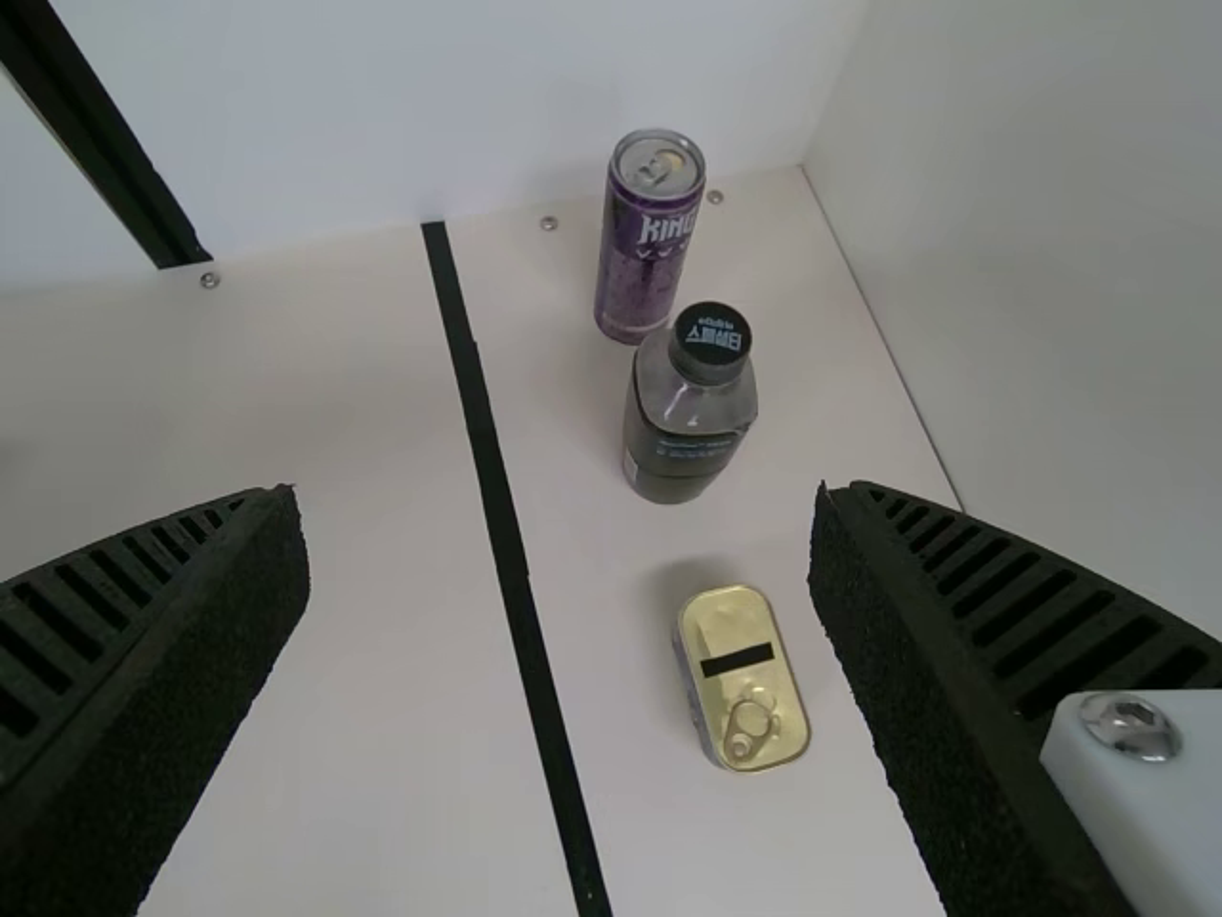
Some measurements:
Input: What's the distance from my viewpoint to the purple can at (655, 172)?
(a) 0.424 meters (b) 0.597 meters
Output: (a)
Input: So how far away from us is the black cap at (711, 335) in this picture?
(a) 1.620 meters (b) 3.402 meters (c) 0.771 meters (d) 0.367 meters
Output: (d)
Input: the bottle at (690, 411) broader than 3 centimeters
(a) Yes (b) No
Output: (a)
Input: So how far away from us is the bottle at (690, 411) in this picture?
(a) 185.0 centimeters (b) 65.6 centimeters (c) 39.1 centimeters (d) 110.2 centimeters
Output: (c)
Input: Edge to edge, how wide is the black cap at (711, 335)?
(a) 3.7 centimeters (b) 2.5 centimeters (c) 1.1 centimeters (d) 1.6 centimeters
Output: (a)
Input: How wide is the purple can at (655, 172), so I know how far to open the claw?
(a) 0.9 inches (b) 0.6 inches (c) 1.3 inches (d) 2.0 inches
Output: (d)
